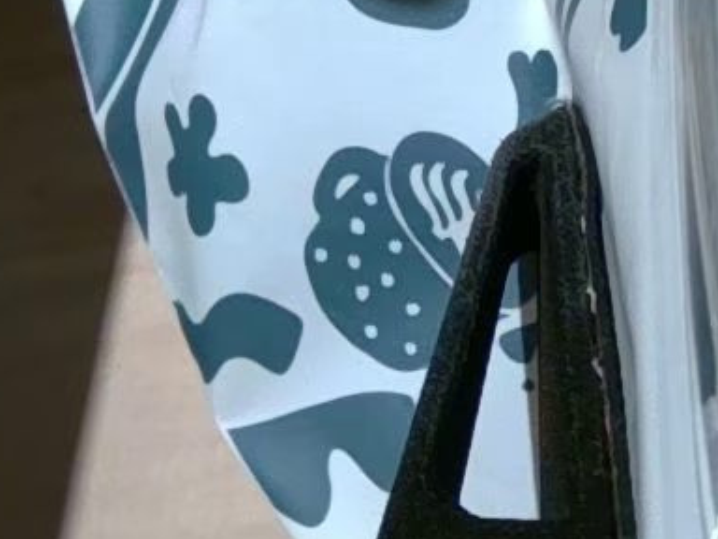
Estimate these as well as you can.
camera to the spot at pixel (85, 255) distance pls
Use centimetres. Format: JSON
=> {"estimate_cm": 24.5}
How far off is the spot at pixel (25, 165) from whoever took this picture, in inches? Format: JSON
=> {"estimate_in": 10.3}
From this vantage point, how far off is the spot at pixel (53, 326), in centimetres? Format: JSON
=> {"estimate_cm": 24.2}
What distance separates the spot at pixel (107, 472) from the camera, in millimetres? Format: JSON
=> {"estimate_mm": 224}
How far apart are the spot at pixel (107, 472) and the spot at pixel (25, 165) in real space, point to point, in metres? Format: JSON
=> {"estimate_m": 0.072}
